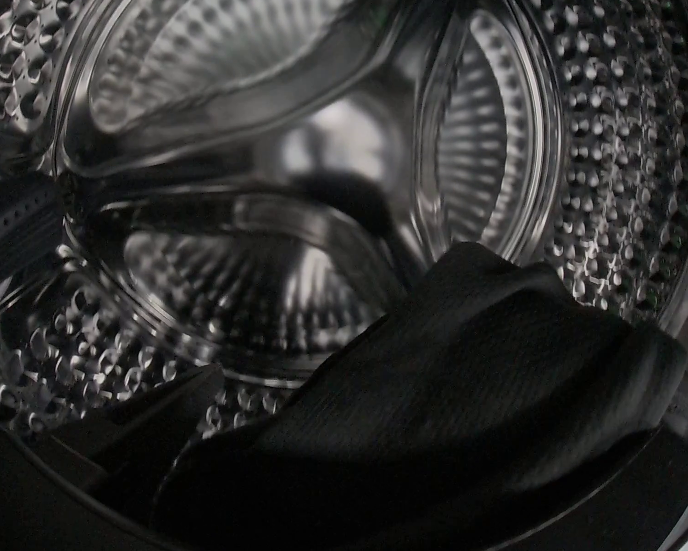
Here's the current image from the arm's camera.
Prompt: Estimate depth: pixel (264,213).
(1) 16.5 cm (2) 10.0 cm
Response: (1)

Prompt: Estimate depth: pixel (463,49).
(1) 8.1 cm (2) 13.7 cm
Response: (2)

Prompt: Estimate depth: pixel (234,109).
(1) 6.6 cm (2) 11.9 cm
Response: (2)

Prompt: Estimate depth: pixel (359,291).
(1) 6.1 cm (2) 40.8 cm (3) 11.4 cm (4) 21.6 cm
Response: (4)

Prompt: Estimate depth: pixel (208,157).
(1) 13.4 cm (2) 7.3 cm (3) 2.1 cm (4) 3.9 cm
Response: (1)

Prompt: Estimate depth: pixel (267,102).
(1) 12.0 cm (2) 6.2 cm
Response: (1)

